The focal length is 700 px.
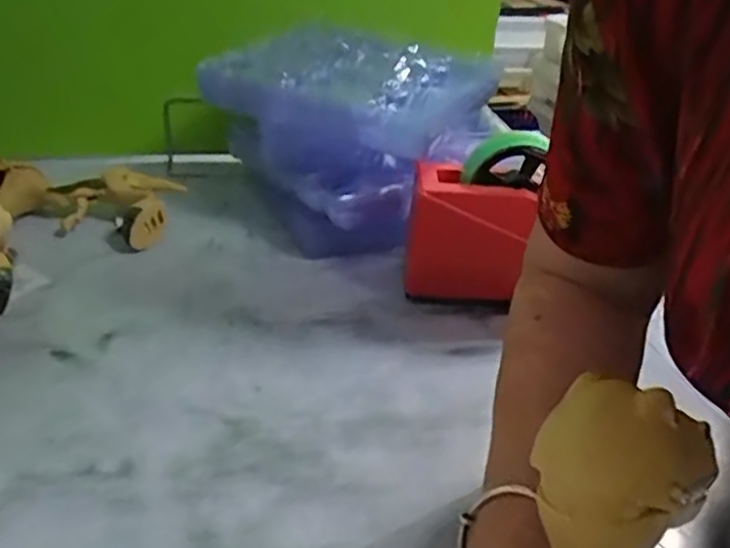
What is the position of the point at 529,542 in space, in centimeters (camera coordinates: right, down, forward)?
(6.8, 11.2, 29.3)

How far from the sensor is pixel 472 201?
540 mm

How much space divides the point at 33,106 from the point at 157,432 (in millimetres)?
407

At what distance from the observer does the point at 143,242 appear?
0.619 metres

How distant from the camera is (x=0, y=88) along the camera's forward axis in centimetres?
56.9

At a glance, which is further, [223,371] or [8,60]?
[8,60]

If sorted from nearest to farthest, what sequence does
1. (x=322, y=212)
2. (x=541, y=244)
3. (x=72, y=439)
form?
(x=541, y=244), (x=72, y=439), (x=322, y=212)

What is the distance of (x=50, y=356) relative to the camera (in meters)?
0.485

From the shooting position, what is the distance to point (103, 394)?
457mm

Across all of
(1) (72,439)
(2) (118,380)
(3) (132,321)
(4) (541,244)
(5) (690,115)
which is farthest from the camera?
(3) (132,321)

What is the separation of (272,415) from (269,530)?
9.0cm

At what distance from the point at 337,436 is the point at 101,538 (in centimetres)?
14.3

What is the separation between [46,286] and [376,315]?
263mm

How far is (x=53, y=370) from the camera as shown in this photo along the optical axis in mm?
471

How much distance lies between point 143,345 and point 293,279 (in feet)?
0.452

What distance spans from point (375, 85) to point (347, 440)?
0.320 meters

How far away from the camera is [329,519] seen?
37.8 cm

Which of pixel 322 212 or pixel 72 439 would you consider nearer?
pixel 72 439

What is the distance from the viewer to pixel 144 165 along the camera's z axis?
0.771 m

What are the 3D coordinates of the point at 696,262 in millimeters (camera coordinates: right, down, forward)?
(121, -4, 257)

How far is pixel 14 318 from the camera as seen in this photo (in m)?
0.519

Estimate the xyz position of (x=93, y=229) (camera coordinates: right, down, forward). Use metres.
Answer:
(-0.251, -0.041, 0.650)

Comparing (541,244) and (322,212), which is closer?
(541,244)
